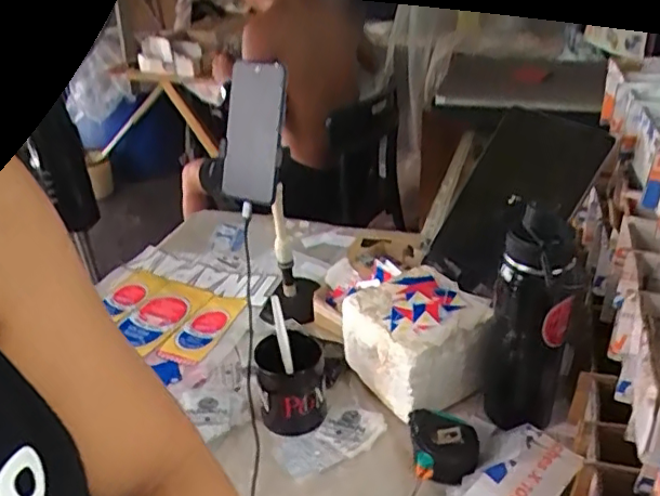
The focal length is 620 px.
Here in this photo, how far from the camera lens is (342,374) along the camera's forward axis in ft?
2.662

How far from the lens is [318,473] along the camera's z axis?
0.694 metres

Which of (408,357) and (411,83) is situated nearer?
(408,357)

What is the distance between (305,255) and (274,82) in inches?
15.66

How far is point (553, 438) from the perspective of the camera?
0.689 meters

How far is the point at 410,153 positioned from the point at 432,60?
445 mm

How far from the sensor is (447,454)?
65.7cm

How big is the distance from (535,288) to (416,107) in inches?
83.24

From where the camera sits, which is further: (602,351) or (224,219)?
(224,219)

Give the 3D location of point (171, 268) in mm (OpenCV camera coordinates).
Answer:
(-283, 36, 1105)

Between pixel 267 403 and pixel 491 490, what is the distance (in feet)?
0.872

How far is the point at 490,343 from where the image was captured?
0.712 meters

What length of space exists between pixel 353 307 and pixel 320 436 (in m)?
0.160

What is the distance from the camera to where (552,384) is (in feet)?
2.486

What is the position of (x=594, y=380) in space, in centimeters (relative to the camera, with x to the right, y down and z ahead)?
(29.6, 14.8, 69.2)

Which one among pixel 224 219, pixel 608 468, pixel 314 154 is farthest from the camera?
pixel 314 154

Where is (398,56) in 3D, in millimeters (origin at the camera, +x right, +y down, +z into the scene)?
(299, -830, 2688)

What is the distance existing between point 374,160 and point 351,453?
57.05 inches

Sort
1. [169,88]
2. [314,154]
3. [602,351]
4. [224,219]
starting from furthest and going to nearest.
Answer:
[169,88] > [314,154] > [224,219] > [602,351]

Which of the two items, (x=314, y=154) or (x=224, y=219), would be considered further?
(x=314, y=154)

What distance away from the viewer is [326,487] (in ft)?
2.220

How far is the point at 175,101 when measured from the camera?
2319 millimetres

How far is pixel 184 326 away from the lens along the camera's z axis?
931 mm
